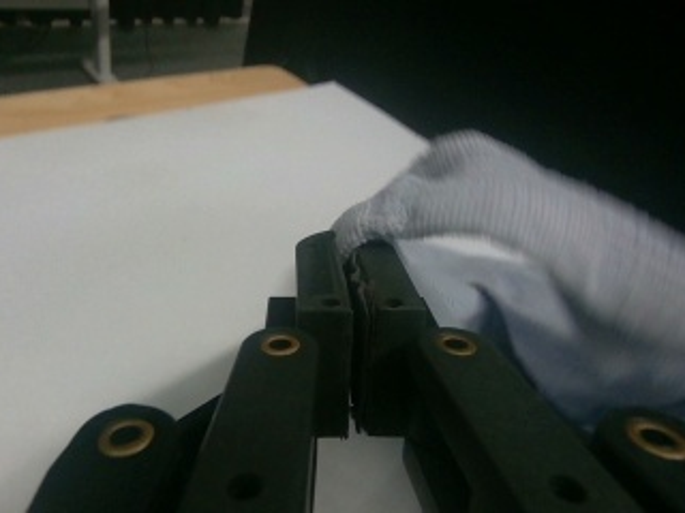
Report the point-to-point distance between the surface at x=22, y=26 and the surface at x=262, y=43.
[a] 72 centimeters
[b] 47 centimeters
[c] 31 centimeters
[d] 111 centimeters
Answer:
d
Find the distance between the surface at x=103, y=238 and the surface at x=641, y=317.
[a] 51 centimeters
[b] 14 centimeters
[c] 97 centimeters
[d] 26 centimeters
Answer:
d
How far into the scene is the surface at x=641, y=317, counting from the camera?
[a] 12 centimeters
[b] 8 centimeters
[c] 18 centimeters
[d] 26 centimeters
Answer:
a
Between the surface at x=33, y=78 and the surface at x=446, y=24, which is further from where the shot was taken?
[a] the surface at x=446, y=24
[b] the surface at x=33, y=78
Answer:
b
Ranking the surface at x=22, y=26 and the surface at x=103, y=238 by distance from the camera, which comes out farther?
[a] the surface at x=103, y=238
[b] the surface at x=22, y=26
Answer:
b
How far does the camera sit from the surface at x=465, y=33?
[a] 87 centimeters
[b] 52 centimeters
Answer:
a
What depth would a depth sensor at the camera report for the surface at x=262, y=43?
[a] 139 centimeters
[b] 82 centimeters
Answer:
a
